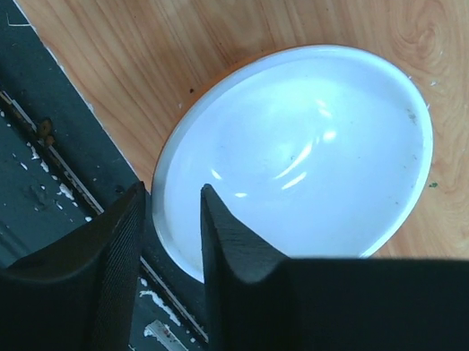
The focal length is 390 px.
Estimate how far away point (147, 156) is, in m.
0.201
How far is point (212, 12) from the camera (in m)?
0.173
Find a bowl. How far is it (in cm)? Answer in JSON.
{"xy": [306, 135], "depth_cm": 18.2}
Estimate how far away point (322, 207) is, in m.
0.188
